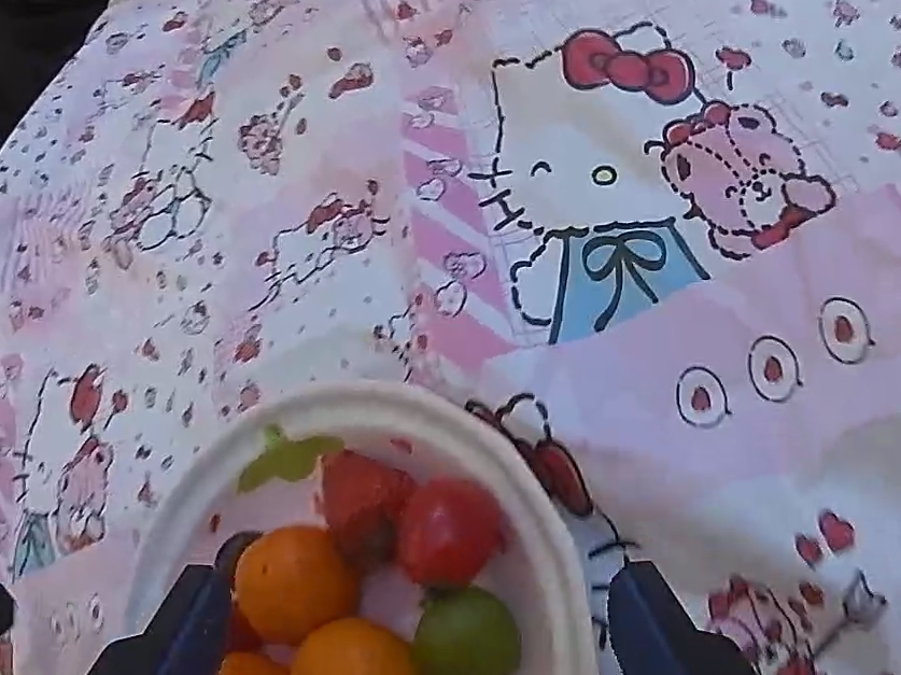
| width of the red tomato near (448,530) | 3.0 cm |
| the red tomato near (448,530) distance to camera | 18.6 cm |
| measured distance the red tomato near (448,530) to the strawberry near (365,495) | 3.4 cm |
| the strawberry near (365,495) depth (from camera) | 20.8 cm |
